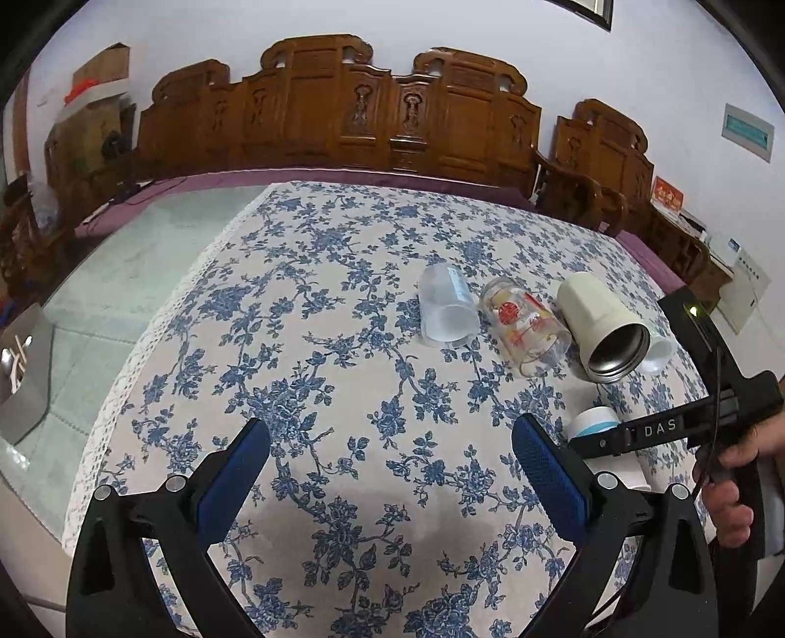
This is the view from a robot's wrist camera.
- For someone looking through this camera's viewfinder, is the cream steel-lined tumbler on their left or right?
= right
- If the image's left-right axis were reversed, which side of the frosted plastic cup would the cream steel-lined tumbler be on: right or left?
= left
